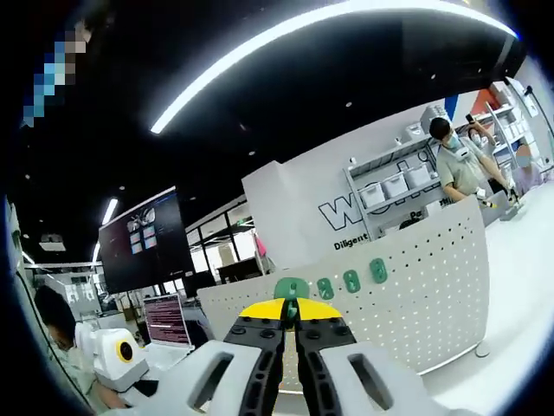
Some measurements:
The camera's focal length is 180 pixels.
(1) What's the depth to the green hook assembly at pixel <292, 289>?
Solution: 11.9 centimeters.
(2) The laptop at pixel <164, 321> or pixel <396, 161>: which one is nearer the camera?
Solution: The laptop at pixel <164, 321>.
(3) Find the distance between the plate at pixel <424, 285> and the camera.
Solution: 24.4 centimeters.
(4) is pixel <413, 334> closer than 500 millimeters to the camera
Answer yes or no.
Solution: Yes.
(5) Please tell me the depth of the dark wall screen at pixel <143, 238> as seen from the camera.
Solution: 57.5 centimeters.
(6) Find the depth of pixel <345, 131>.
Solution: 287.8 centimeters.
